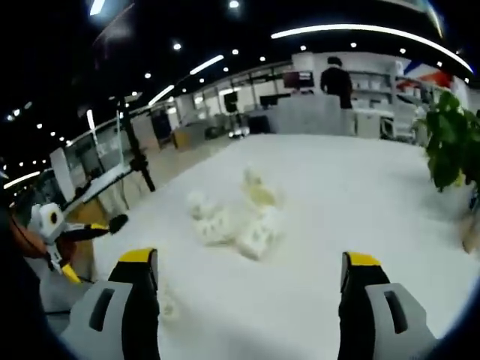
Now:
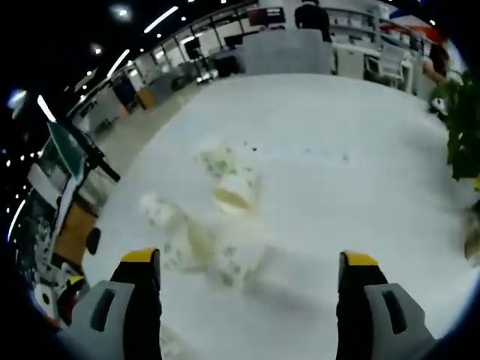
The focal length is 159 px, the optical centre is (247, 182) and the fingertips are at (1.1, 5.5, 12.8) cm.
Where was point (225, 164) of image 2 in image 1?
[258, 181]
